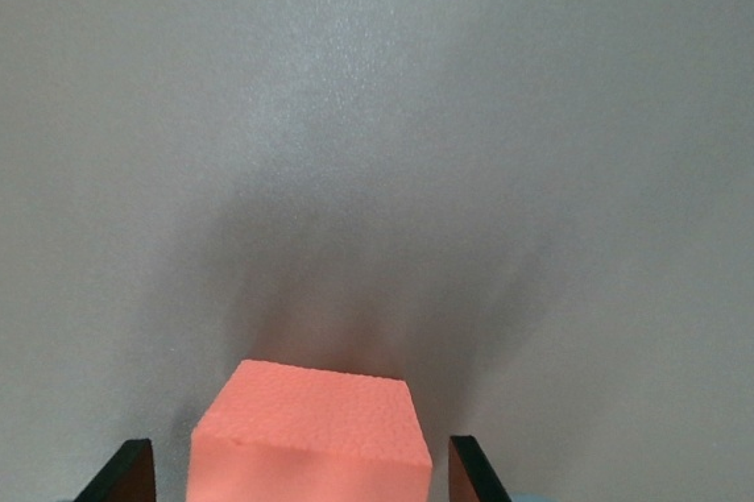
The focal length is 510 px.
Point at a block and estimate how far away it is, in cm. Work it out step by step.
Position in the image: (310, 469)
Edges: (190, 465), (427, 488)
Size in the image = √((427 - 190)² + (488 - 465)²) = 238 px
Actual size ≈ 5.9 cm
Distance from the camera = focal length · actual size / size in the image = 510 · 5.9 / 238 = 12.6 cm
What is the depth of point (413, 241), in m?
0.175
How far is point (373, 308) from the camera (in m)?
0.178
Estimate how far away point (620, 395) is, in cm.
18.2
